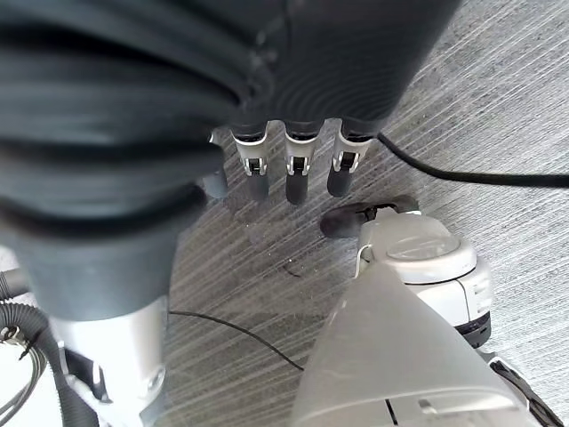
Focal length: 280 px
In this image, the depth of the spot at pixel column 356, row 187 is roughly 0.613 meters.
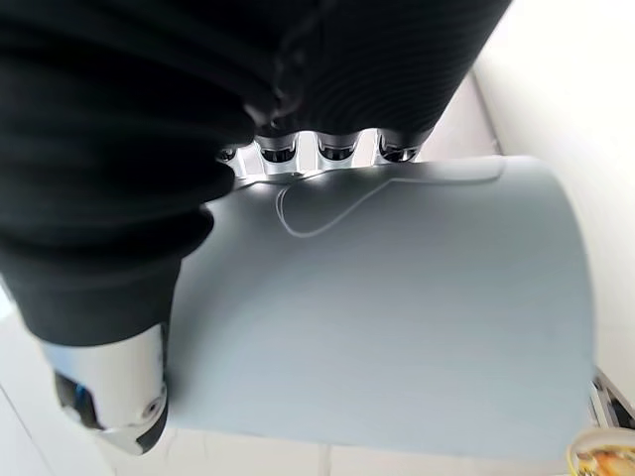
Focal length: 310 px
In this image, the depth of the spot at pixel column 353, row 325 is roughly 0.085 meters.
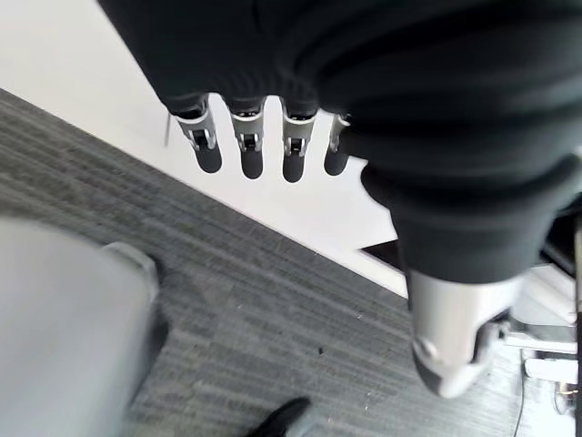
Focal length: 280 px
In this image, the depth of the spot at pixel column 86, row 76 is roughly 0.419 meters.
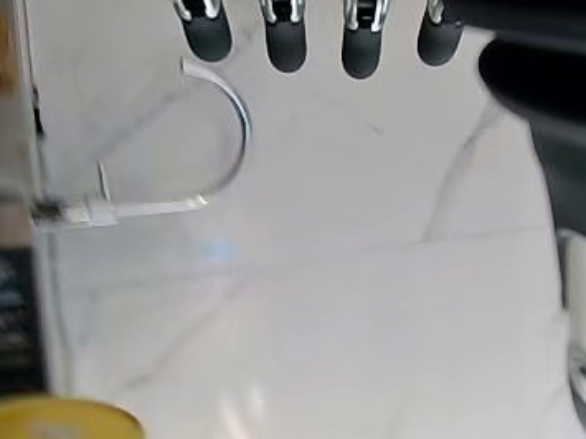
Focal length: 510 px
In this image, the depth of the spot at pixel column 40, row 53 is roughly 0.865 meters.
